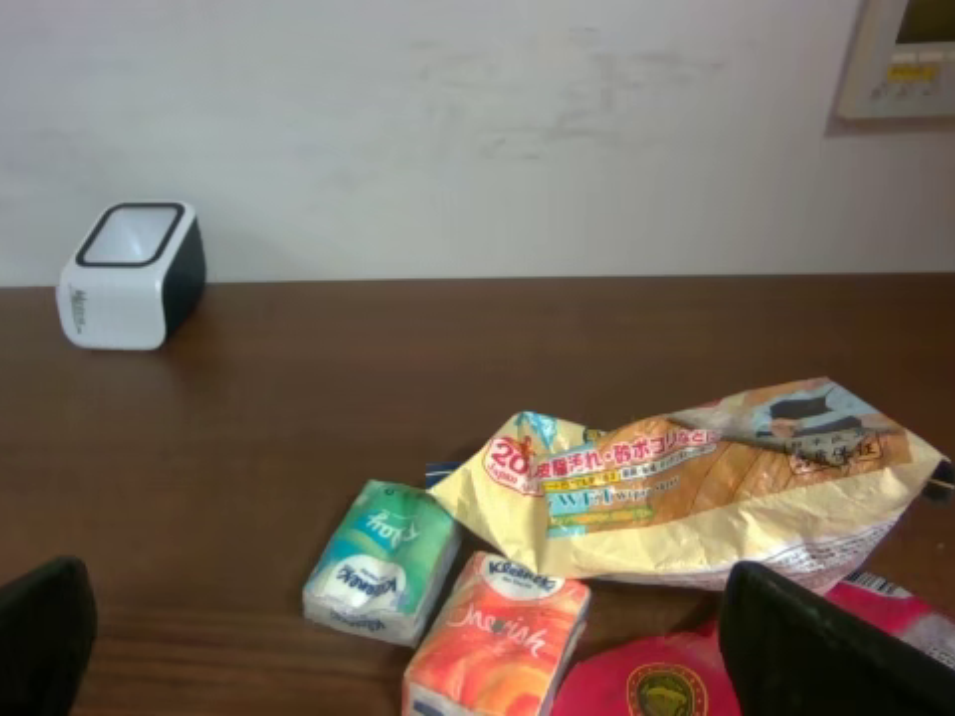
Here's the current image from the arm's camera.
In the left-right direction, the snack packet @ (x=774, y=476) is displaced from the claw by 13 cm to the right.
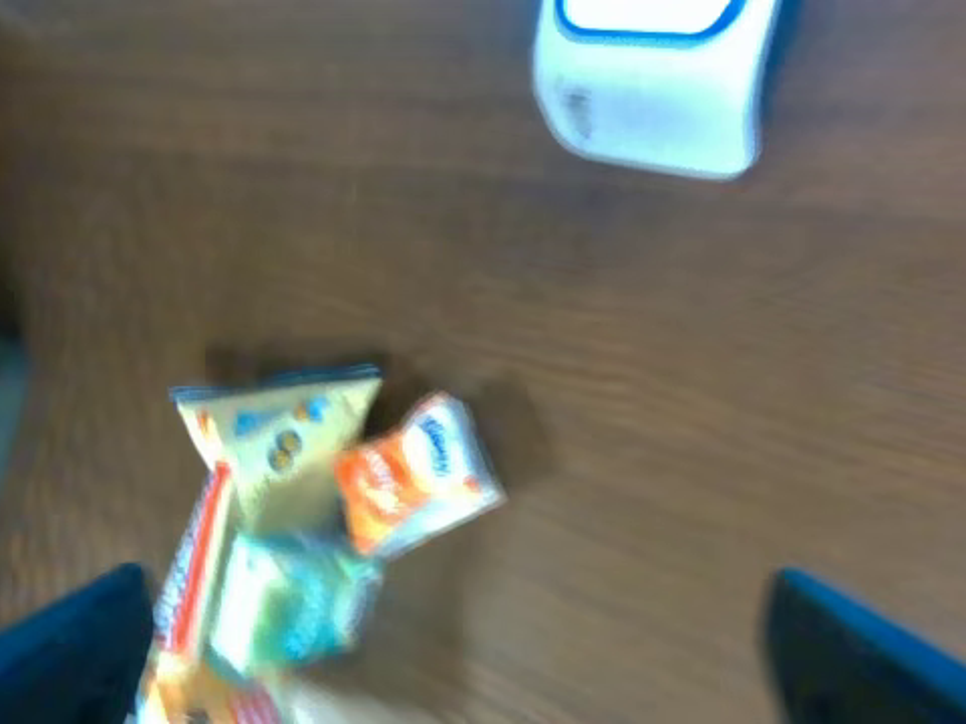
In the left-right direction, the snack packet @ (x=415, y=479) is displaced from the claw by 2 cm to the left.
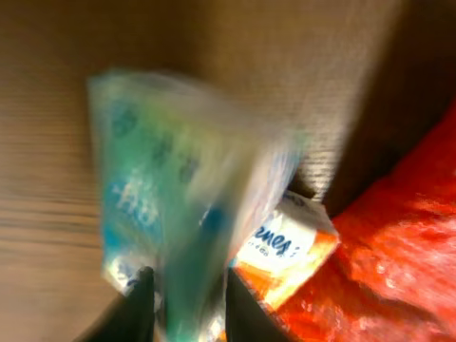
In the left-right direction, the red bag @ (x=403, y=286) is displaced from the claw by 8 cm to the right.
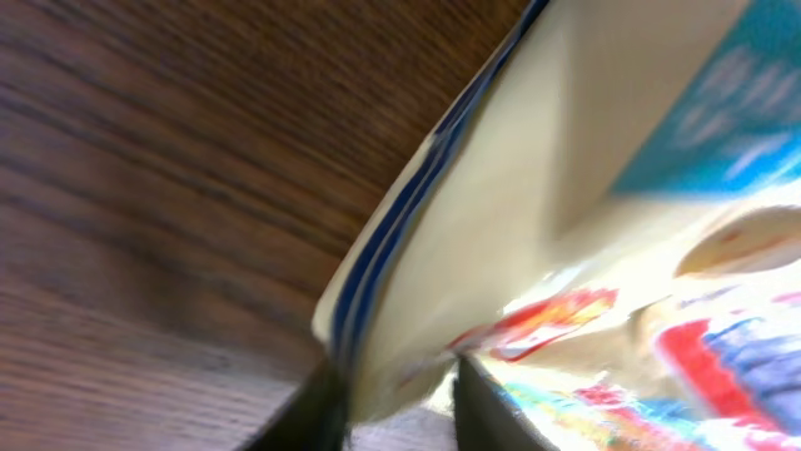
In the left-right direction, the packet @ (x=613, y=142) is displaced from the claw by 5 cm to the right.
